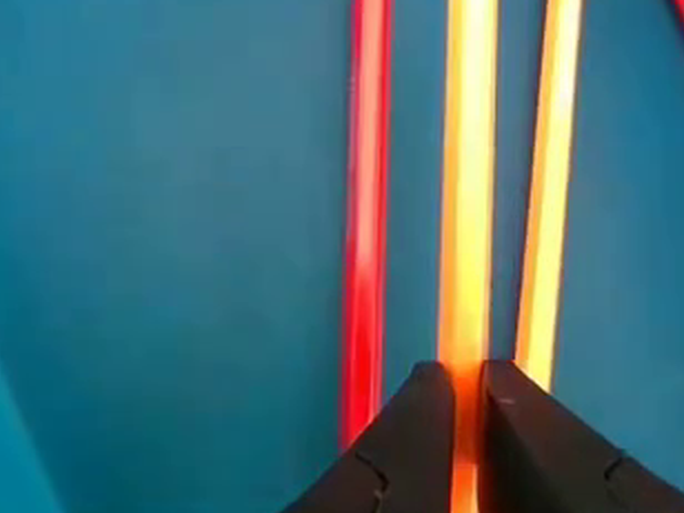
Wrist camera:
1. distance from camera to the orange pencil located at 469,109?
10.3 centimeters.
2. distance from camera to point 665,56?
15.2 centimeters.
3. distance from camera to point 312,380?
13.5 centimeters.
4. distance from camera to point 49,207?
13.6 centimeters.
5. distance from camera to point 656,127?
14.9 centimeters.
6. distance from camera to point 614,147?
14.8 centimeters.
